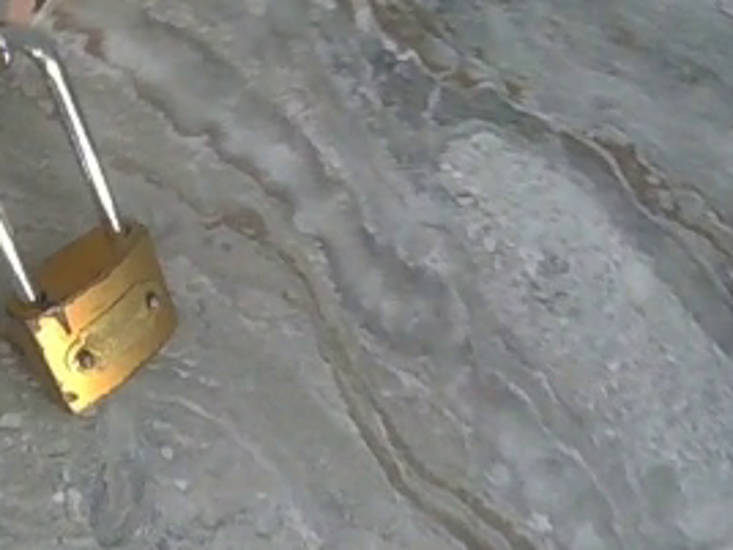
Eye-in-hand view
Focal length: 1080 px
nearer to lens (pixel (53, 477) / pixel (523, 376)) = pixel (53, 477)
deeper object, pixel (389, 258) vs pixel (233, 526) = pixel (389, 258)
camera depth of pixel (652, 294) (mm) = 294
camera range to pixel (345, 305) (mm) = 245
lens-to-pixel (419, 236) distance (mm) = 261
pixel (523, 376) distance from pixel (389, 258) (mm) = 44
